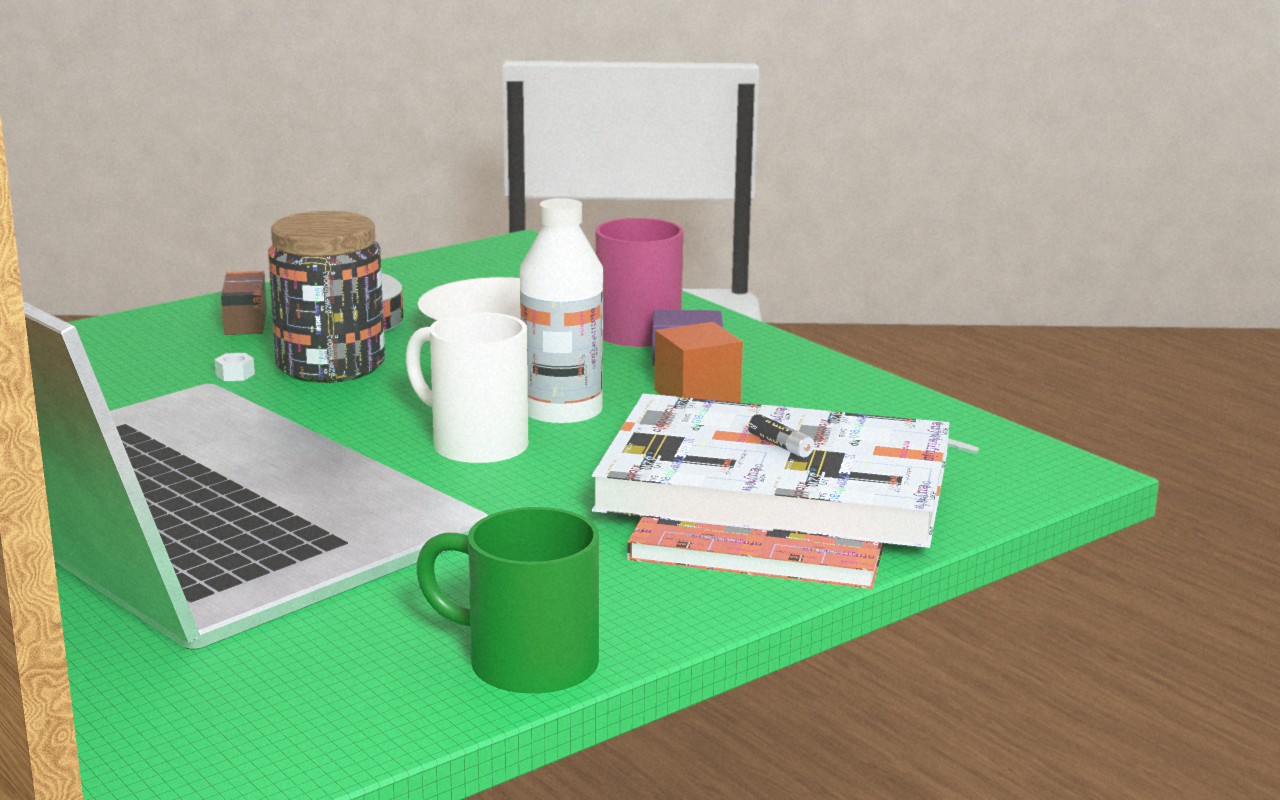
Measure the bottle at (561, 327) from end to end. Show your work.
Actual span ≈ 16.4 cm
Edges: (561, 198), (561, 422)
Span in pixels = 422 - 198 = 224 px
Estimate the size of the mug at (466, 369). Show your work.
Actual span ≈ 10.8 cm
Edges: (465, 313), (468, 461)
Span in pixels = √((468 - 465)² + (461 - 313)²) = 148 px
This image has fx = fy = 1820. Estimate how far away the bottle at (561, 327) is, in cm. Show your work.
Distance from the camera = focal length · actual span / span in pixels = 1820 · 16.4 / 224 = 133.2 cm
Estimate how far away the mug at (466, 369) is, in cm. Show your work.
Distance from the camera = focal length · actual span / span in pixels = 1820 · 10.8 / 148 = 132.8 cm
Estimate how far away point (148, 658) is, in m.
1.01
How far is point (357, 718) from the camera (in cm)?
95.4
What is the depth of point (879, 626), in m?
1.11
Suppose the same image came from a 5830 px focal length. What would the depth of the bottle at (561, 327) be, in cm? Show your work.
Distance from the camera = focal length · actual span / span in pixels = 5830 · 16.4 / 224 = 426.8 cm
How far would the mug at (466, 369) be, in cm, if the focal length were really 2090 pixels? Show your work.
Distance from the camera = focal length · actual span / span in pixels = 2090 · 10.8 / 148 = 152.5 cm
